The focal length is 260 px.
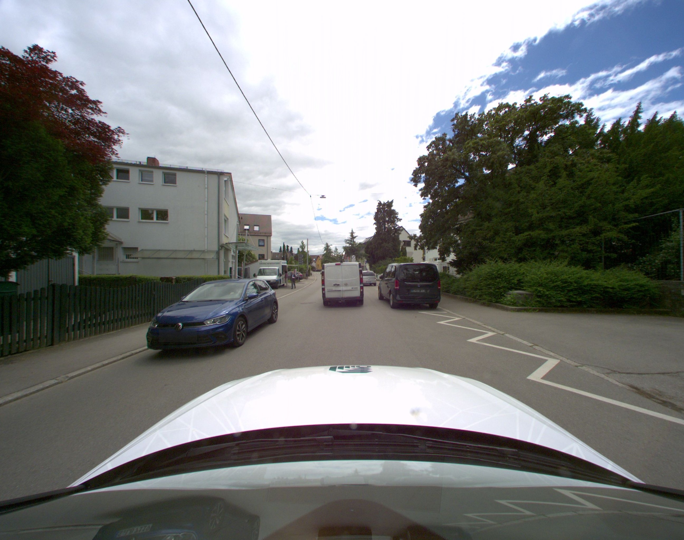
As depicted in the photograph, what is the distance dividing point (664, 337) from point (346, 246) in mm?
37757

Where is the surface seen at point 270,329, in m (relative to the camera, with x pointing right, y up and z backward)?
(-2.05, -1.61, -6.85)

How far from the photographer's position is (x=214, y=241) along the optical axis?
1891 cm

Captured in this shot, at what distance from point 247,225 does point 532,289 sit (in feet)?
158

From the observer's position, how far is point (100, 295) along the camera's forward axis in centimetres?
663

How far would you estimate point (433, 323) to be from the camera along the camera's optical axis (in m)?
7.20

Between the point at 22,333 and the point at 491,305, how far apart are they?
43.3ft

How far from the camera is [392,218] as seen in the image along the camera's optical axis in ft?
148

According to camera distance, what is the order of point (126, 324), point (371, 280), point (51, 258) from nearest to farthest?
1. point (51, 258)
2. point (126, 324)
3. point (371, 280)

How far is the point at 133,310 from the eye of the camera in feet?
25.2

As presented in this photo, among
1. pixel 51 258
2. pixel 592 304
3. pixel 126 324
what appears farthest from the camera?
pixel 592 304

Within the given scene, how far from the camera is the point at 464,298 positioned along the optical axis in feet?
40.9

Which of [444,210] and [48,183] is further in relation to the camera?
[444,210]

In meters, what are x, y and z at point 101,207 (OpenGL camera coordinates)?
(-6.41, 1.59, -6.70)

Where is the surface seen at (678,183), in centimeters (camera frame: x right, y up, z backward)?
(1635, 416, -1262)

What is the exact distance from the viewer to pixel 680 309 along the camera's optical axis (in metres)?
8.25

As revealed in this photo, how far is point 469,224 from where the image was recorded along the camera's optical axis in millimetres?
13136

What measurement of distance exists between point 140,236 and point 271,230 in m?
32.3

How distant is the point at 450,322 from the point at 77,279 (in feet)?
45.7

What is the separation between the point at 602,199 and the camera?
10477 millimetres

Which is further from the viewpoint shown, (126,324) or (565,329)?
(126,324)

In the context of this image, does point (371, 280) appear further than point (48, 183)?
Yes

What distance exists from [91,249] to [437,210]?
14467 millimetres
